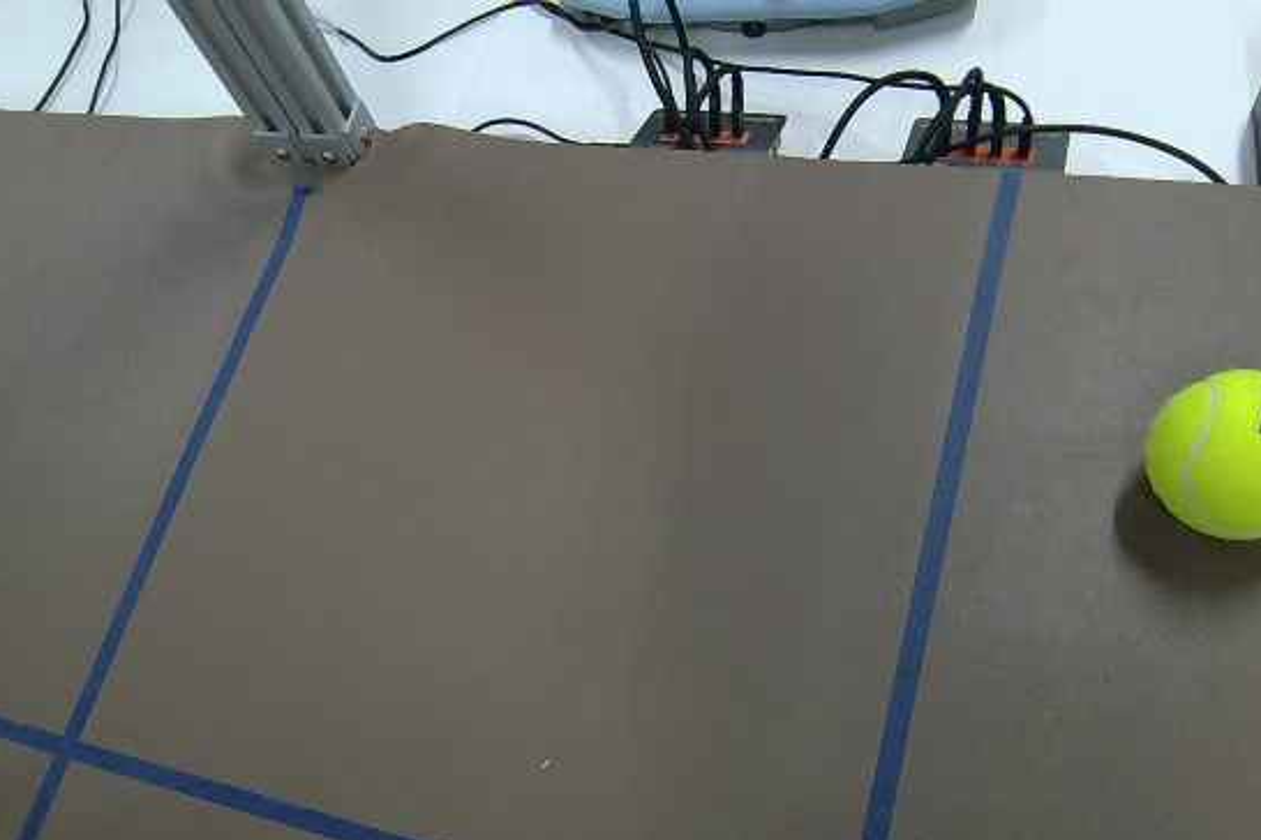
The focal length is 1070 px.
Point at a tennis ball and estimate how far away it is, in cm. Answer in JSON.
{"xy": [1236, 439], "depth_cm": 40.6}
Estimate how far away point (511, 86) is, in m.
0.791
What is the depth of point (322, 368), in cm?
59.9
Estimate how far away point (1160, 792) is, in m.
0.422
